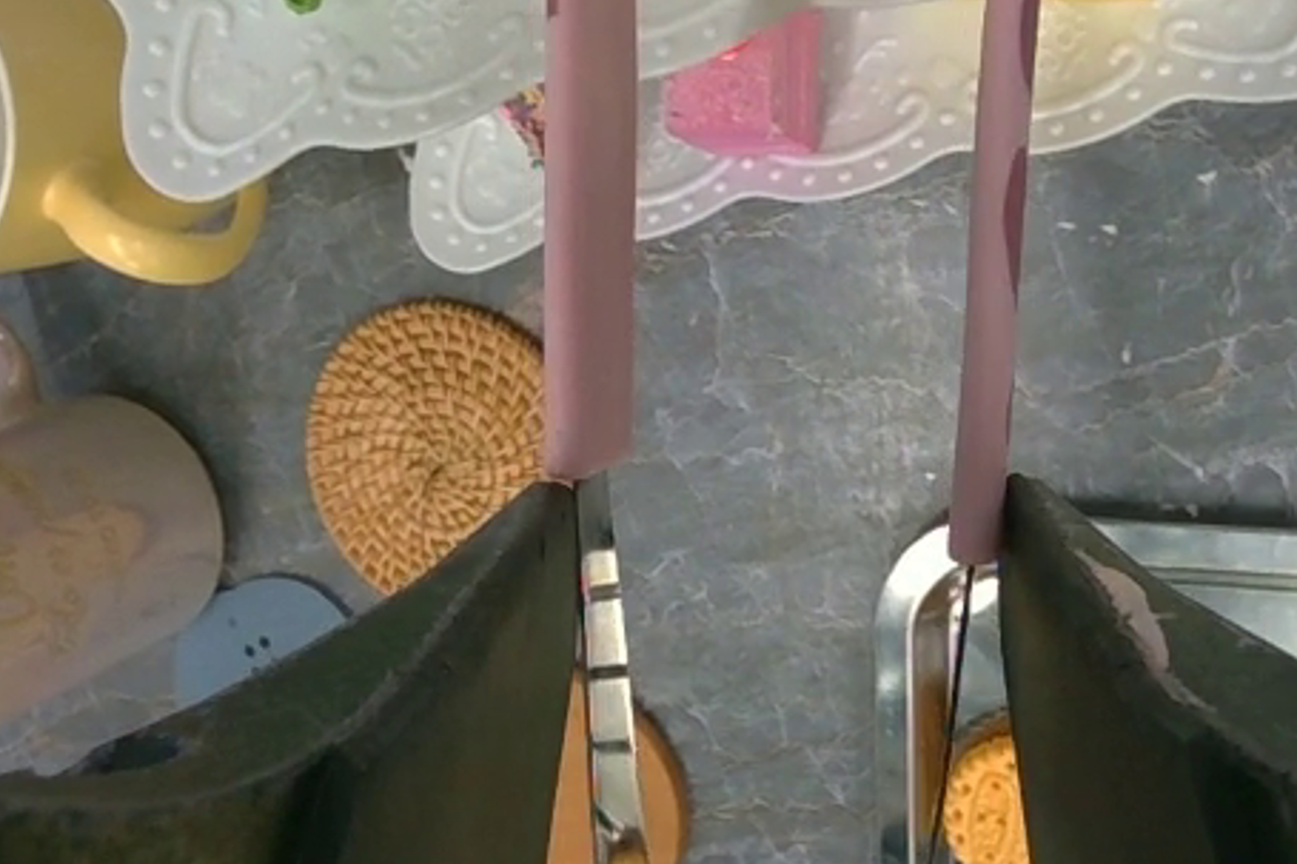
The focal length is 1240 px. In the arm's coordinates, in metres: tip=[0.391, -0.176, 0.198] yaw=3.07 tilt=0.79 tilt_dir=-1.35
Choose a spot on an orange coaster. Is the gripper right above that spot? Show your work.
Orange coaster: at (426, 389)
Where the gripper would land: (988, 333)
Offset right in the image ≈ -0.168 m
Offset up in the image ≈ -0.021 m
Image right, in the arm's axes = (cos(yaw), sin(yaw)) = (cos(3.07), sin(3.07)) = (-0.997, 0.072)
Image up, in the arm's axes = (-sin(yaw), cos(yaw)) = (-0.072, -0.997)
Move = offset right × image right + offset up × image up = -0.168 × (-0.997, 0.072) + (-0.021) × (-0.072, -0.997) = (0.169, 0.009) m
Target = tip + move = (0.391, -0.176) + (0.169, 0.009) = (0.560, -0.167) m
Length of the move = √(0.169² + 0.009²) = 0.169 m
Lined up (within 0.02 m)? 0.169 ≥ 0.02, so no
